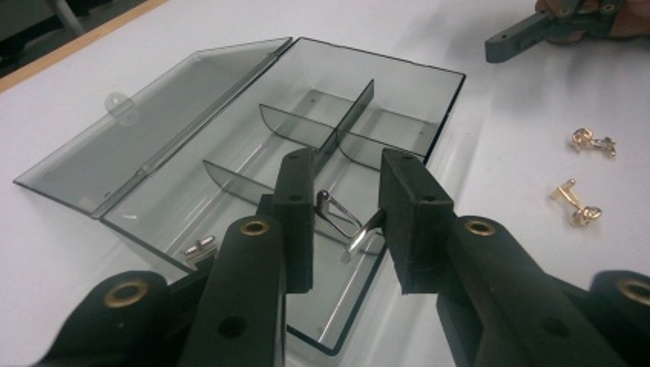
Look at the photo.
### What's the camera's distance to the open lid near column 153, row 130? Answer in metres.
0.256

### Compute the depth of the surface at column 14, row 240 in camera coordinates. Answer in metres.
0.199

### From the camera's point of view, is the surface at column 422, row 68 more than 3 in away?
yes

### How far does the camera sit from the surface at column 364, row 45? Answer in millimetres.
323

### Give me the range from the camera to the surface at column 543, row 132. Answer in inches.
9.3

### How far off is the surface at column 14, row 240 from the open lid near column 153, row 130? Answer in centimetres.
10.9

